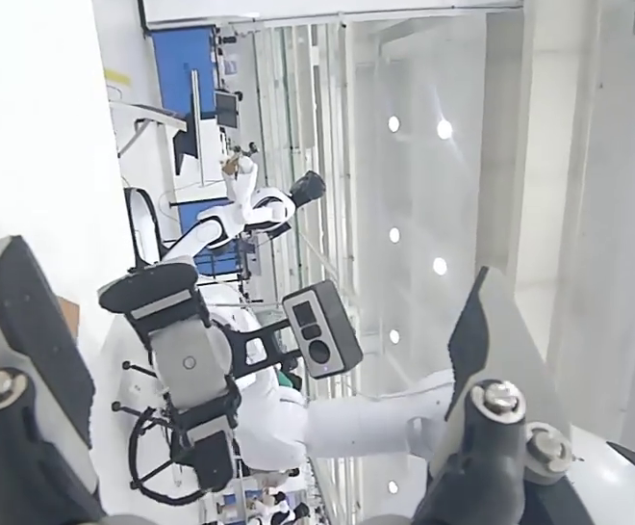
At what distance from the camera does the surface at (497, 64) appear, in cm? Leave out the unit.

524

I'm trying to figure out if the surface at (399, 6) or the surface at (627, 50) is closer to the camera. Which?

surface at (627, 50)

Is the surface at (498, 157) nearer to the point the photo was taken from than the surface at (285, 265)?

Yes

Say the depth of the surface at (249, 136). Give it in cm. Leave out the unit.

677

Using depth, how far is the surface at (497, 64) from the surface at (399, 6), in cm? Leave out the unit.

125

